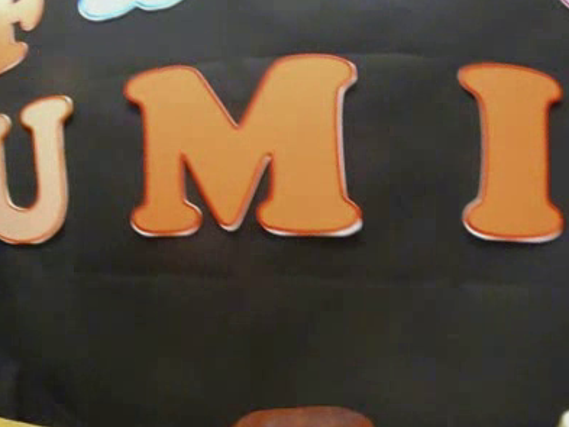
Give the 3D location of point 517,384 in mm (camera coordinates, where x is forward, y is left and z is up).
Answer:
(617, -377, -279)

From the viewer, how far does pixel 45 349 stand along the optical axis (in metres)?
0.746

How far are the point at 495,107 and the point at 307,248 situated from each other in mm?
377

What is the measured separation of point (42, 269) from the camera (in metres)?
0.742

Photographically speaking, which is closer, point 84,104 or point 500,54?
point 500,54

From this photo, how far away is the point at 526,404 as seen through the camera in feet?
2.009

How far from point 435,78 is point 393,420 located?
59.6 centimetres

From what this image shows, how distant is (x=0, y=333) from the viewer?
0.755m

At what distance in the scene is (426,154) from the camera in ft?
2.118

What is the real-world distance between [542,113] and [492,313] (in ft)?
1.158

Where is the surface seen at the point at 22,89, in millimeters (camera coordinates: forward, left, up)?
(740, 467, 290)

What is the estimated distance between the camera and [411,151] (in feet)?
2.130

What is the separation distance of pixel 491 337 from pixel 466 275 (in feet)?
0.378

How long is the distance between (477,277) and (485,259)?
0.104 feet

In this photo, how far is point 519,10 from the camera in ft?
2.039

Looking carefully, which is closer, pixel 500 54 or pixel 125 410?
pixel 500 54

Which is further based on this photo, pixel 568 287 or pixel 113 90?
pixel 113 90

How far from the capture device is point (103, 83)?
719 mm

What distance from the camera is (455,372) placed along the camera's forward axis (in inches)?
24.98

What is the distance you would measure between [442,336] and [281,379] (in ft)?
0.859

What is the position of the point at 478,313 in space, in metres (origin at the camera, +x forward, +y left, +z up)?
(0.632, -0.291, -0.153)
